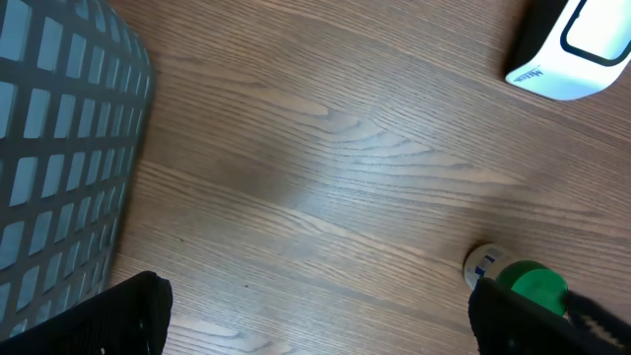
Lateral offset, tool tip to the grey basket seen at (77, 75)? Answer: left: 5.6 inches
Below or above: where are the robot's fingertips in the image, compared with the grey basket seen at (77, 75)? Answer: below
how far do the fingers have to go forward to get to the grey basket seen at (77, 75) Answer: 4.9 inches
